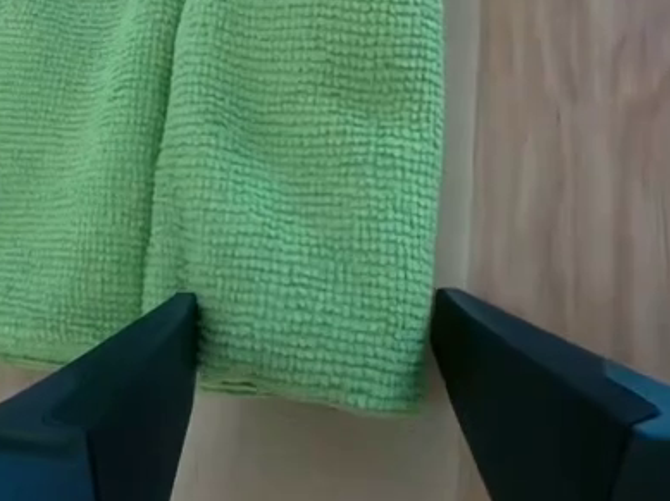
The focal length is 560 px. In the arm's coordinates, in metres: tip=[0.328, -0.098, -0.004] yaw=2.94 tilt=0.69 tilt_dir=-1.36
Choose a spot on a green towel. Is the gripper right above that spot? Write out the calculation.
Green towel: pixel (162, 136)
Where the gripper would land: (313, 316)
Error right in the picture ≈ -0.030 m
Error up in the picture ≈ 0.038 m
Picture right, in the arm's axes = (cos(yaw), sin(yaw)) = (cos(2.94), sin(2.94)) = (-0.980, 0.200)
Picture up, in the arm's axes = (-sin(yaw), cos(yaw)) = (-0.200, -0.980)
Move = error right × picture right + error up × picture up = -0.030 × (-0.980, 0.200) + 0.038 × (-0.200, -0.980) = (0.022, -0.043) m
Goal = tip + move = (0.328, -0.098) + (0.022, -0.043) = (0.350, -0.141) m
Distance to move = √(0.022² + (-0.043)²) = 0.048 m
Lined up (within 0.02 m)? 0.048 ≥ 0.02, so no
